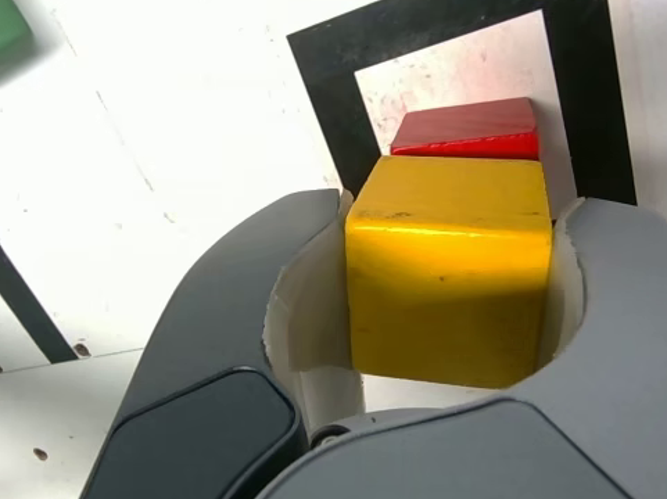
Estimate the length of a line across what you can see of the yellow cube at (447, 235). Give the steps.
Real size ~ 5.4 cm
Edge pixels: (442, 382), (451, 156)
Apparent size = sqrt((451 - 442)**2 + (382 - 156)**2) = 226 px
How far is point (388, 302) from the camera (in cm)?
11.4
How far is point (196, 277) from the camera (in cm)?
9.5
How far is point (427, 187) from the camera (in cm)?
12.1
